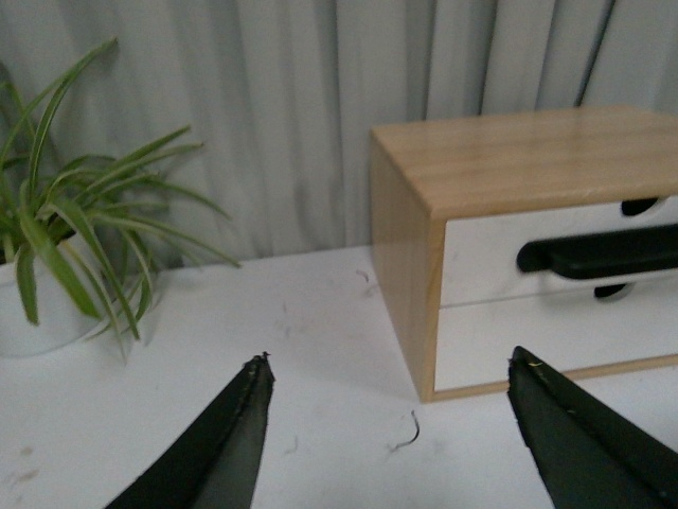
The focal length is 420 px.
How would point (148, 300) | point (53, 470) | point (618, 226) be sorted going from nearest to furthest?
point (618, 226)
point (53, 470)
point (148, 300)

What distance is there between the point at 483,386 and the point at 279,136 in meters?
0.391

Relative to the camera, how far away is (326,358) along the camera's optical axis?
0.470m

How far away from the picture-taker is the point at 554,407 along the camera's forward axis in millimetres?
80

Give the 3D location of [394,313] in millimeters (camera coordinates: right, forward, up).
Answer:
(65, 490, -61)

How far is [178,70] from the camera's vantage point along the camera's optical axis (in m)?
0.511

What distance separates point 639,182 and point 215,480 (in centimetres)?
36.5

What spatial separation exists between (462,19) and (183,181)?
413 millimetres

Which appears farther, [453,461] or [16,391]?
[16,391]

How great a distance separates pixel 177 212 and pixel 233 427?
1.876 feet

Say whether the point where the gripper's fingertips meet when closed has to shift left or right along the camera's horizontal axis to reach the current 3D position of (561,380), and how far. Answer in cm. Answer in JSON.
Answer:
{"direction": "right", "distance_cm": 3.6}

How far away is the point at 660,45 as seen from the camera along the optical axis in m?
0.539

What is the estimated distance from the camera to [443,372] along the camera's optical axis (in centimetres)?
38.5

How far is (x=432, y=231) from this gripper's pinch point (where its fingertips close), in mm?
221

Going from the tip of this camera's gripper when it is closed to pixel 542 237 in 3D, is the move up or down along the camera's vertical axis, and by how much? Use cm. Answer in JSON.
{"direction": "up", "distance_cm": 3.9}

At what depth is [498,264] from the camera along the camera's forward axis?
1.082 ft

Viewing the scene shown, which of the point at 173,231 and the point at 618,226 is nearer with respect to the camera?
the point at 618,226

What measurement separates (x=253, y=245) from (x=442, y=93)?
0.345m

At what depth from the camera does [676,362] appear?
1.396 ft

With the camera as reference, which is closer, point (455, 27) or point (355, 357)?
point (355, 357)

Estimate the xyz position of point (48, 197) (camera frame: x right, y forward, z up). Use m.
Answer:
(-0.337, 0.486, 0.073)

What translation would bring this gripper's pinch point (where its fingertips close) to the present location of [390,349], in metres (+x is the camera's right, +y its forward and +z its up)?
(0.049, 0.376, -0.079)

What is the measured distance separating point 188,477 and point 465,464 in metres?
0.344

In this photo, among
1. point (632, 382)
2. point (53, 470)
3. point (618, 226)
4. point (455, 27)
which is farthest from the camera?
point (455, 27)

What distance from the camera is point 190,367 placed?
46.7 centimetres

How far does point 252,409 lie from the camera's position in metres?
0.084

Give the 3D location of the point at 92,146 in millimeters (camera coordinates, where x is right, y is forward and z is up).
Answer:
(-319, 544, 148)
